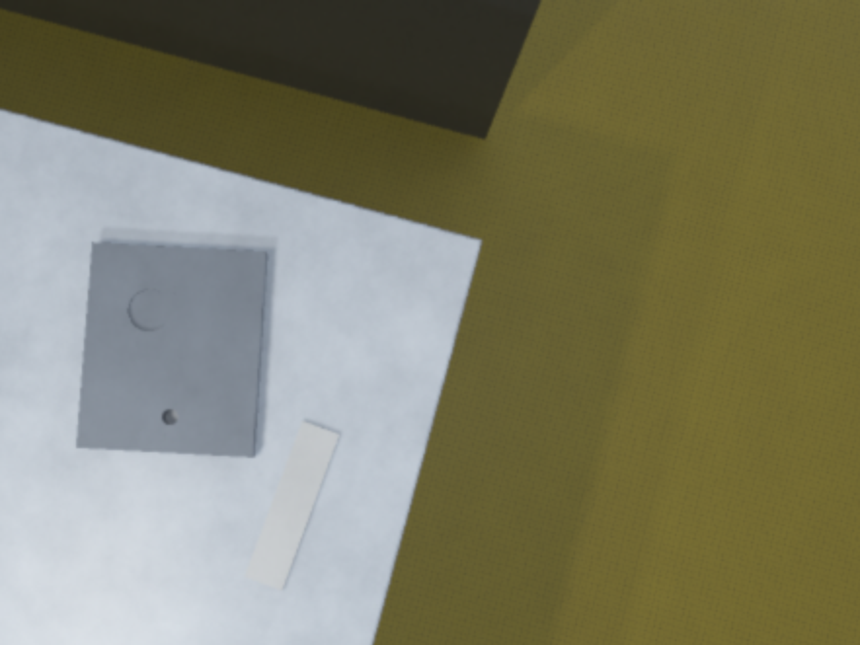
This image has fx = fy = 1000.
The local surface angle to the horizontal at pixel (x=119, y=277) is 0°.
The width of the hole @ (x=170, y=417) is 1.4 centimeters.
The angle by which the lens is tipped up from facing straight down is 7°.
